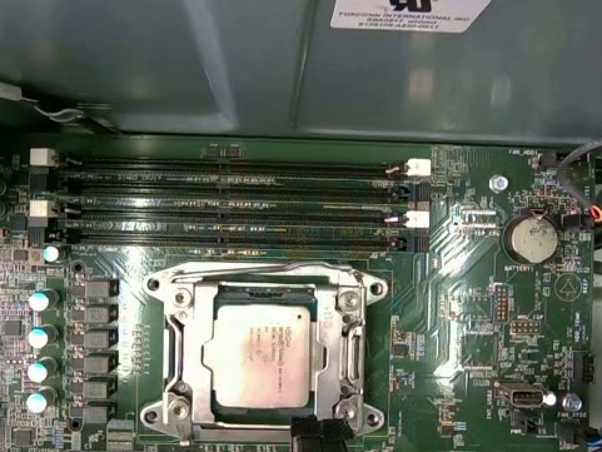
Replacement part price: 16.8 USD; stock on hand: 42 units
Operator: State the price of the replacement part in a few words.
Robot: 16.8 USD
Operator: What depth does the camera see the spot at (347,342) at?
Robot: ~20.4 cm
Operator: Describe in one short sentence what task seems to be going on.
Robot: A computer's motherboard seems to be being assembled or serviced.
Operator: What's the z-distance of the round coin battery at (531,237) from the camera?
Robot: ~21.1 cm
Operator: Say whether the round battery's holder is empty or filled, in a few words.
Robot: It is filled
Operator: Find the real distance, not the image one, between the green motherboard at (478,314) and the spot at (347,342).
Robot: ~5.9 cm
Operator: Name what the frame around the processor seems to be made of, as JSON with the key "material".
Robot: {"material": "metal"}
